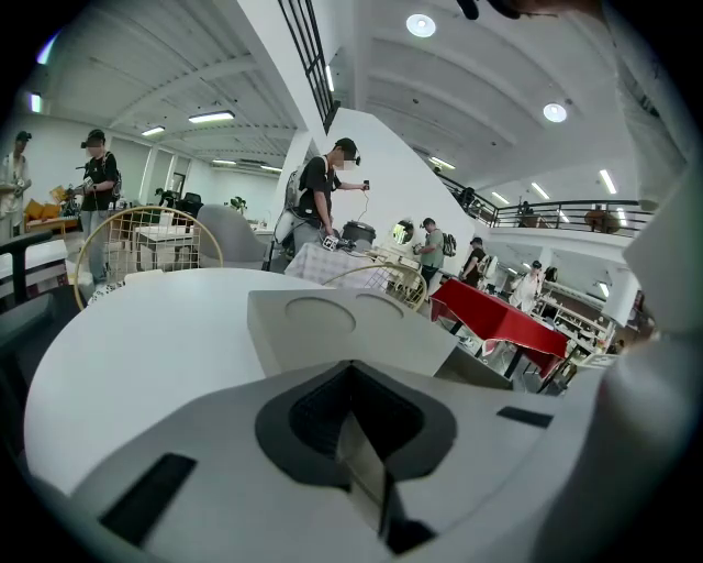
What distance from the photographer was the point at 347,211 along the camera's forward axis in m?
3.325

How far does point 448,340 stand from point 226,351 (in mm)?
278

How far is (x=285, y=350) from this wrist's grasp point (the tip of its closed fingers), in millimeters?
59

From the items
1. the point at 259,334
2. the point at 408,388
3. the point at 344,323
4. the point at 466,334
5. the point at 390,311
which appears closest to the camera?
the point at 408,388

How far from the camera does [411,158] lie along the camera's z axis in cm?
301.1

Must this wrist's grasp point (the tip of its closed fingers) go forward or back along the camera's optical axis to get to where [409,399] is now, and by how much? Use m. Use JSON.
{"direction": "back", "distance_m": 0.051}

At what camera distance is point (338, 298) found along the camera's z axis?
236 mm

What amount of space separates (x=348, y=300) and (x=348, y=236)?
267.5 cm

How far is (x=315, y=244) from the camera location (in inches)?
44.78

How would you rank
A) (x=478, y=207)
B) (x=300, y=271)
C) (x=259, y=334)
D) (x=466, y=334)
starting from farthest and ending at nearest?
1. (x=478, y=207)
2. (x=466, y=334)
3. (x=300, y=271)
4. (x=259, y=334)

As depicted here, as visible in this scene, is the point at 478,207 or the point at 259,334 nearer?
the point at 259,334

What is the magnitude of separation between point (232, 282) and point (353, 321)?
25.1 centimetres

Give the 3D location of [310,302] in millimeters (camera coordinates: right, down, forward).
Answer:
(-50, 27, 203)

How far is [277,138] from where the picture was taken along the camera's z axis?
273.7cm

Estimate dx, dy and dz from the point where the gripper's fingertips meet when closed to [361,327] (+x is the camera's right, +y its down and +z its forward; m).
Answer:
(0.005, -0.001, 0.074)

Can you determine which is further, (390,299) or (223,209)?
(223,209)

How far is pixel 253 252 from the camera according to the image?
0.822 meters

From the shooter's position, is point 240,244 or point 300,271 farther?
point 300,271

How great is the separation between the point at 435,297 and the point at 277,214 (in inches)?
105.00

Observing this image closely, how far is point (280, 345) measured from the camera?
12.1cm

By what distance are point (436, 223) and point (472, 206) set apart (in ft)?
10.241

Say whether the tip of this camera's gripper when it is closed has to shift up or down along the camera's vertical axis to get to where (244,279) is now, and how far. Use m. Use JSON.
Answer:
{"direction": "up", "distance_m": 0.056}

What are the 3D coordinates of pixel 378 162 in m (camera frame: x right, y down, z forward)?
(0.600, -2.551, 3.082)

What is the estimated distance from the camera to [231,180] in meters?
4.720

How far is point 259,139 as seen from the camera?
3.077 metres

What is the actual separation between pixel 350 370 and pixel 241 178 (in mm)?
7124

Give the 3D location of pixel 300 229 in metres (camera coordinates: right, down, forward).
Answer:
(-0.407, -0.426, 1.292)
